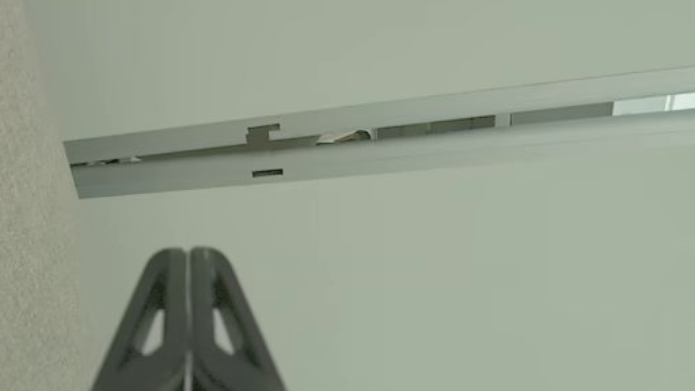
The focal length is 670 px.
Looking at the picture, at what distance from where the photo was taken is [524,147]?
0.794 m

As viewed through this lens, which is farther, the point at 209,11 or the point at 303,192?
the point at 303,192

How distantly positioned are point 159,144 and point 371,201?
0.250 meters

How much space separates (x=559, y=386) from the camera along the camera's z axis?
955 millimetres

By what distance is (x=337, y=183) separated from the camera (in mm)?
775

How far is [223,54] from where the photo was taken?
2.259 feet

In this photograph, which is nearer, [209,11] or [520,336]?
[209,11]

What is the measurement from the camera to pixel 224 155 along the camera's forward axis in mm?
747

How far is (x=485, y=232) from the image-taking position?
834 mm

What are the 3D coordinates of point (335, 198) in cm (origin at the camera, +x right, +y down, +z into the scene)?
(-1.3, 0.4, 78.2)

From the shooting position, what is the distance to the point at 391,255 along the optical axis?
2.716ft

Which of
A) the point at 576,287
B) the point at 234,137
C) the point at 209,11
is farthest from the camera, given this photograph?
the point at 576,287

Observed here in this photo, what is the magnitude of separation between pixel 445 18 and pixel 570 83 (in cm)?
15.6

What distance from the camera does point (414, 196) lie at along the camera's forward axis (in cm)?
79.7

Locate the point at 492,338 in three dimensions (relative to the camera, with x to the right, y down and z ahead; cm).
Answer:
(17.8, 18.2, 90.3)

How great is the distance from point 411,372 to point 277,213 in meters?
0.298

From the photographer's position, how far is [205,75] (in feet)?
2.282

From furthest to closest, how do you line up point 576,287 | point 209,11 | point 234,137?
point 576,287 → point 234,137 → point 209,11

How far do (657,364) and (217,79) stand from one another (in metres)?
0.677

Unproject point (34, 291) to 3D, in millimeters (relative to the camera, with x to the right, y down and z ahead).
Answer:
(-162, 50, 323)

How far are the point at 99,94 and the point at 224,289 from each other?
0.652 meters

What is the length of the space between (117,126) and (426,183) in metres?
0.352
